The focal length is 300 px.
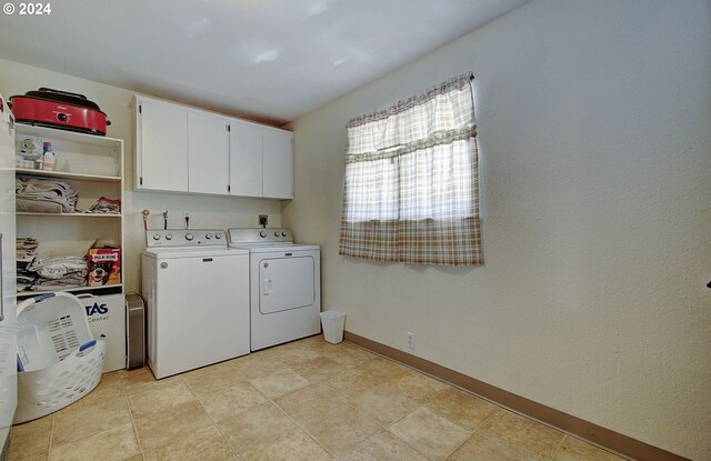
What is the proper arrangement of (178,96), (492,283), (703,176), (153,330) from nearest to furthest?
(703,176)
(492,283)
(153,330)
(178,96)

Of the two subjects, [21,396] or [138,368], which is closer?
[21,396]

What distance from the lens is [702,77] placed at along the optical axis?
1.35 metres

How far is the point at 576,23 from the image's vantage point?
5.52 feet

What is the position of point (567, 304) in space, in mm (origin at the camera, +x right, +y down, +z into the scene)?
(1204, 424, 1722)

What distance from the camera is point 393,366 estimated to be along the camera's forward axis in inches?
102

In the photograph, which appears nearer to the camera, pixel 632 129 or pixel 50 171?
pixel 632 129

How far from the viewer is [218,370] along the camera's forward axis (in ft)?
8.33

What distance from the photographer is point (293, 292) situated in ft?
10.4

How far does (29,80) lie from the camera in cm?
255

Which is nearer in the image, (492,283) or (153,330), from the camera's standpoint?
(492,283)

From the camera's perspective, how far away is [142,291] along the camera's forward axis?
282 centimetres

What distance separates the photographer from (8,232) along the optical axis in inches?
60.0

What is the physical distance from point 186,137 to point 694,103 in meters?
3.62

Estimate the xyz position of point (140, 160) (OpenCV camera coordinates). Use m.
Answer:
(-1.96, -0.64, 2.76)

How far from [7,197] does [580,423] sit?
3221 millimetres

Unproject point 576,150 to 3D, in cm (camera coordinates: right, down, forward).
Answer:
(123, -45, 169)

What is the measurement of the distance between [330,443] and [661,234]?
197cm

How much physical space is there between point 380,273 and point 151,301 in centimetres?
194

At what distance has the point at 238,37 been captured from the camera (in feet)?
7.17

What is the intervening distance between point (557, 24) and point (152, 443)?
328 cm

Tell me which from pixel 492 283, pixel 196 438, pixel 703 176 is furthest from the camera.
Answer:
pixel 492 283

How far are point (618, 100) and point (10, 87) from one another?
4315 mm
